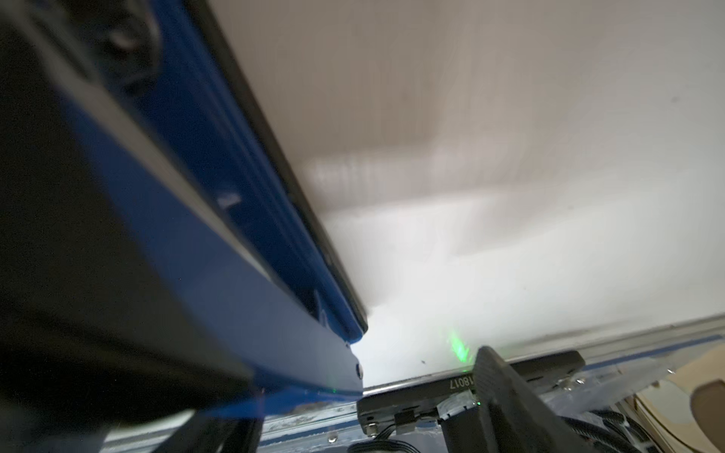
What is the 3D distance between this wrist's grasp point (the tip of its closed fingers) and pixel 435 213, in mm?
59

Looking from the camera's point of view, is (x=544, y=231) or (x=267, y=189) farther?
(x=544, y=231)

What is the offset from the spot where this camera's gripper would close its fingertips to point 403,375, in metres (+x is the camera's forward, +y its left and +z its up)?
(0.112, -0.028, -0.067)

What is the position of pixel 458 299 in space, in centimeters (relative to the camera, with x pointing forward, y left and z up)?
(14.2, -5.0, -4.0)

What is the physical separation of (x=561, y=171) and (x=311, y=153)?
9.1 centimetres

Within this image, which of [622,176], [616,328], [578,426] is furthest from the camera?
[578,426]

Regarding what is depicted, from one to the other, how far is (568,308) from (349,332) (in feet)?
0.511

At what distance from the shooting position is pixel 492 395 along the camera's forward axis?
8.4cm

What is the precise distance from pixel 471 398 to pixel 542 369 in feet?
0.223

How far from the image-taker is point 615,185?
104mm

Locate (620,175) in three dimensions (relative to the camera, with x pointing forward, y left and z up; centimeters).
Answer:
(10.1, -10.1, 1.7)

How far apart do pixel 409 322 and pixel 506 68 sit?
122mm

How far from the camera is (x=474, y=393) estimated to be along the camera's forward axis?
0.671 feet

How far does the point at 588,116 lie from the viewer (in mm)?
82

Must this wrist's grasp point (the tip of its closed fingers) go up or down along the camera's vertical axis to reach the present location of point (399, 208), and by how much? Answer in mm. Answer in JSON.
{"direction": "up", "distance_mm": 55}

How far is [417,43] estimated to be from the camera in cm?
6.1

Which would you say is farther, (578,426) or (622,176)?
(578,426)

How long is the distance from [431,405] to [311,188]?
8.42 inches

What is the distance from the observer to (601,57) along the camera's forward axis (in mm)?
71

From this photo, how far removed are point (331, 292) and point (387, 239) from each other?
3.2 cm

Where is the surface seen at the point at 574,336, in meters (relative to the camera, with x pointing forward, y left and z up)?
(0.213, -0.173, -0.091)

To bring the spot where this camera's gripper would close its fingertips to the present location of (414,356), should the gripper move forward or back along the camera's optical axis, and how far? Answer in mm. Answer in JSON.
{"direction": "forward", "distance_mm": 81}

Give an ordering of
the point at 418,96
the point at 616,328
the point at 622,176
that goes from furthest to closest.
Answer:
the point at 616,328 → the point at 622,176 → the point at 418,96

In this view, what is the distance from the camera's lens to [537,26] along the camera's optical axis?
2.48 inches

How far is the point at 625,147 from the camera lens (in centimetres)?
9.2

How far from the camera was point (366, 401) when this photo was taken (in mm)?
226

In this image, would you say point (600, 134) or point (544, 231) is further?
point (544, 231)
